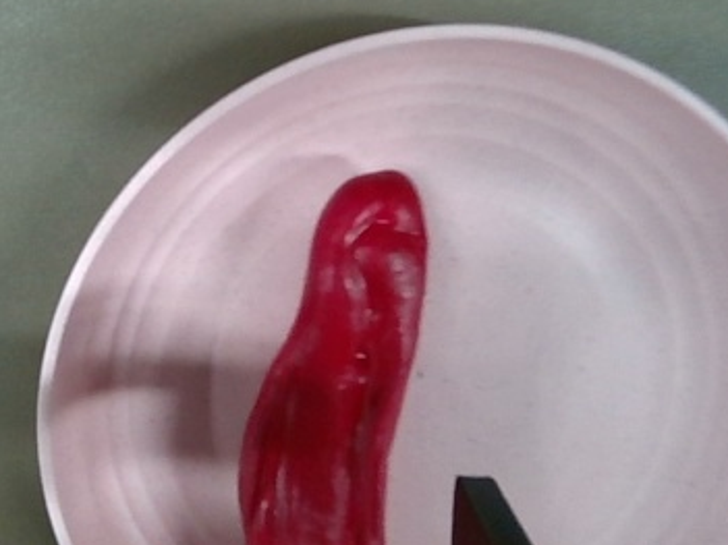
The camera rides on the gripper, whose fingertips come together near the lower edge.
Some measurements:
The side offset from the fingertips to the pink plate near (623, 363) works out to 11 centimetres to the right.
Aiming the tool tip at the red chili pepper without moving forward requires 2 centimetres to the right and 1 centimetre up.
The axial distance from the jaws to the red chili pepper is 2 centimetres.
